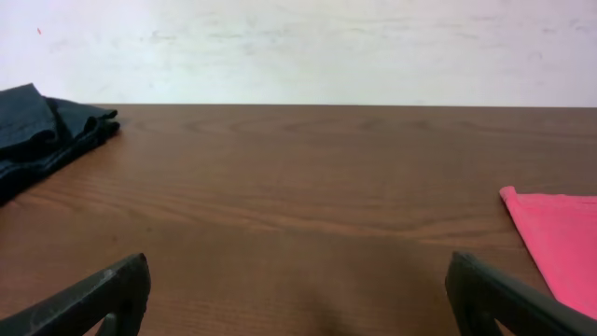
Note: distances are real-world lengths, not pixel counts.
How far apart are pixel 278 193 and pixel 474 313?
0.318 m

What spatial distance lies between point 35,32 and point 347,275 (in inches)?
31.60

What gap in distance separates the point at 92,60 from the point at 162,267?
1.867ft

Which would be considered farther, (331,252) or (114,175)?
(114,175)

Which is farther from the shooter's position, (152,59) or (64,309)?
(152,59)

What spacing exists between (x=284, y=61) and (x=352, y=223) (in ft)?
1.189

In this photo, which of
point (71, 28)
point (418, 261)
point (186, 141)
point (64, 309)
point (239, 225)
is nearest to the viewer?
point (64, 309)

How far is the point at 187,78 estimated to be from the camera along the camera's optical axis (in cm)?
63.2

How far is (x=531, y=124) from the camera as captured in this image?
19.30 inches

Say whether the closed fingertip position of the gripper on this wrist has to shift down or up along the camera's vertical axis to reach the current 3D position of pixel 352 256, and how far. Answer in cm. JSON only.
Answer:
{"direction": "down", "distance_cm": 5.4}

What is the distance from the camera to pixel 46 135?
1.481 feet

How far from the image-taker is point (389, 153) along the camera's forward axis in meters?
0.450

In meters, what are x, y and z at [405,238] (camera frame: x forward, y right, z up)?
(0.314, 0.114, -0.075)

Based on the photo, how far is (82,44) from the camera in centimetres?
63.4

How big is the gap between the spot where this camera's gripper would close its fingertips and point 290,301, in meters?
0.190

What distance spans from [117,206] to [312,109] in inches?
14.72

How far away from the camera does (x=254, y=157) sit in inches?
18.40

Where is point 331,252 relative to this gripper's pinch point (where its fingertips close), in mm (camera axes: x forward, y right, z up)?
(212, 37, -52)

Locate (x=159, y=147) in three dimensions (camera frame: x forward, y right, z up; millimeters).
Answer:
(515, -233, 32)

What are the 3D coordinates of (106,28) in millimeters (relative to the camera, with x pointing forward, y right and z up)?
(605, -381, 279)

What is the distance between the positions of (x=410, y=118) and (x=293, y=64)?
23.8cm

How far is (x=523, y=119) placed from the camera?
0.507 metres

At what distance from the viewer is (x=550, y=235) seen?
300 millimetres

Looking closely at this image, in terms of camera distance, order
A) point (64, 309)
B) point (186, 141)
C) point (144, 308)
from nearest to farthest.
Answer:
point (64, 309)
point (144, 308)
point (186, 141)

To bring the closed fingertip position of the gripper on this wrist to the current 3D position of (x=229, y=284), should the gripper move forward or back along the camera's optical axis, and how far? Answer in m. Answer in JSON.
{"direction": "forward", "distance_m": 0.190}

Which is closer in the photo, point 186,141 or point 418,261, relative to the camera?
point 418,261

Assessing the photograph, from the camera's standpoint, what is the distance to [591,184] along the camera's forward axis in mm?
361
